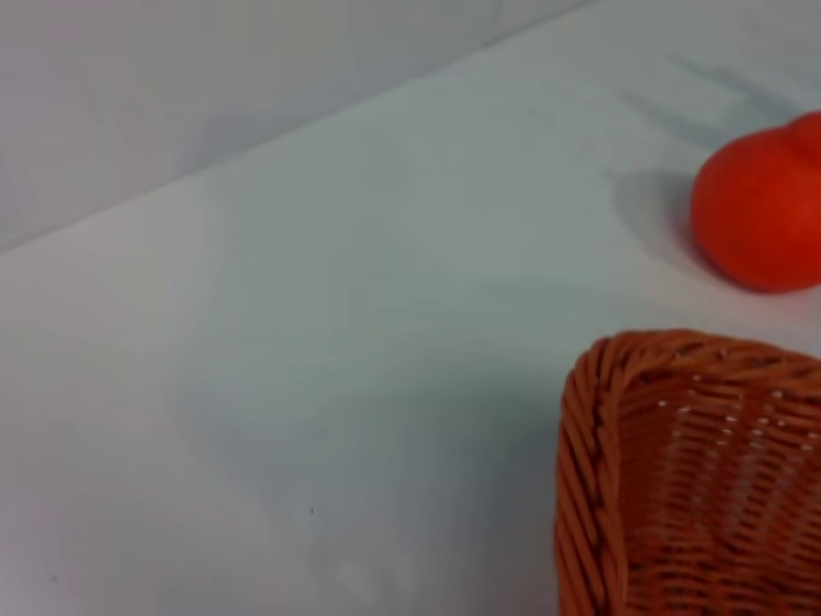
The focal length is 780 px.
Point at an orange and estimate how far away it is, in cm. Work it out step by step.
Pixel: (763, 207)
Edge pixels: (755, 134), (755, 290)
Size in the image = 290 − 134 = 156 px
True size ≈ 7.6 cm
Distance from the camera = focal length × true size / size in the image = 780 × 7.6 / 156 = 38.0 cm
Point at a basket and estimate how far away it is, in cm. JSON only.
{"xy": [693, 476], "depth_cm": 29.6}
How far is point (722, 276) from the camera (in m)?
0.406
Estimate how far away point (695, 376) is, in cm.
27.1
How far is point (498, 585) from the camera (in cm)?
28.7
